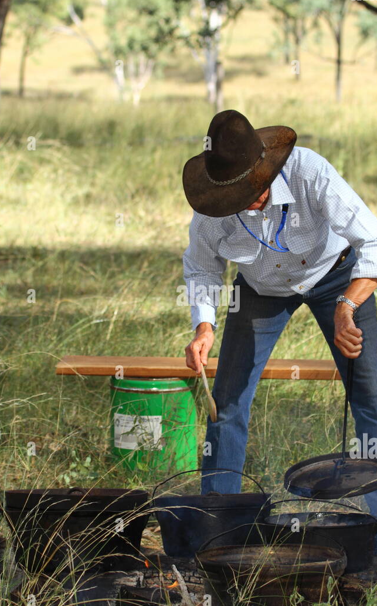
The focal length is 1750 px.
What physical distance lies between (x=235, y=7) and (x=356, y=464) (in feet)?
136

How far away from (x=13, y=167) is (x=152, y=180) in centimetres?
168

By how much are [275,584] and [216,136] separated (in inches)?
67.6

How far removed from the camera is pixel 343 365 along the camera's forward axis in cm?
747

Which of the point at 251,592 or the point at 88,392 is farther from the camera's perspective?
the point at 88,392

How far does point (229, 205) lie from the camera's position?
6.54 metres

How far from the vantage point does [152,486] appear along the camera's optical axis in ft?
28.2

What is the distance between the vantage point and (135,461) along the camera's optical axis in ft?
29.2

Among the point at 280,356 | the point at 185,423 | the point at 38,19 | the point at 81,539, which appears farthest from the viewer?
the point at 38,19

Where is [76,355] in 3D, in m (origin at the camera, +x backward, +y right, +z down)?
(-10.04, -0.64, 0.30)

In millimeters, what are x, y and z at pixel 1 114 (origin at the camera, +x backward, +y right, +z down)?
(-30455, -3251, -3276)

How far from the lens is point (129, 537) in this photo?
6996 millimetres

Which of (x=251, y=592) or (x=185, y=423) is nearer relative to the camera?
(x=251, y=592)

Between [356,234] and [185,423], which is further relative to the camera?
[185,423]

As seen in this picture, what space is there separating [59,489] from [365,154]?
17.2m

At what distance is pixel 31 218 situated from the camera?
18579 mm

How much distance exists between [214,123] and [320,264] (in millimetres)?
1008

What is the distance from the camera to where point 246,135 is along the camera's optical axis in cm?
650

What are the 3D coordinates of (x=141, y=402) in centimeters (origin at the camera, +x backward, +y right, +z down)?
(-895, -24, 51)

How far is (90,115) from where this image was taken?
30250 millimetres

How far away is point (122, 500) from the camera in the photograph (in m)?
7.01

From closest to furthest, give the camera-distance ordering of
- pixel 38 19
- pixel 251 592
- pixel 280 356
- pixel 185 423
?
pixel 251 592 < pixel 185 423 < pixel 280 356 < pixel 38 19

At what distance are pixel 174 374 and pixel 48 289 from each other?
18.4ft
